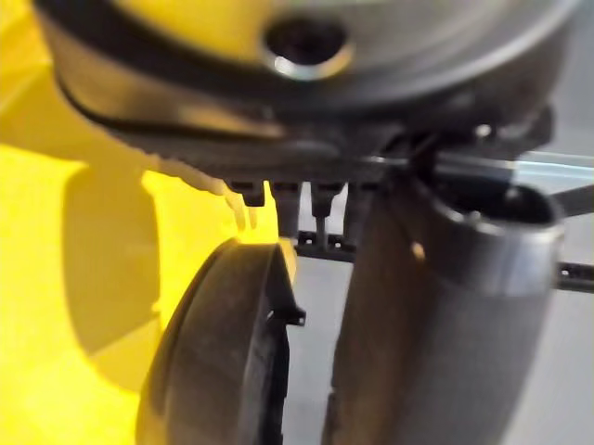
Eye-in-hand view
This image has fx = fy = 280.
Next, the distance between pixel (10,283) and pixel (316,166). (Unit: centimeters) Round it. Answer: 8 centimeters
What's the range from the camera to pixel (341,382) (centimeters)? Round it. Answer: 7 centimeters
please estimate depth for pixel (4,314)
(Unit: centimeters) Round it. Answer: 7 centimeters
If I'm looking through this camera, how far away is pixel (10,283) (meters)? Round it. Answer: 0.07 meters
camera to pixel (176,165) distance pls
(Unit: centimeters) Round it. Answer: 12 centimeters
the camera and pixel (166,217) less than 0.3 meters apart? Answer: Yes
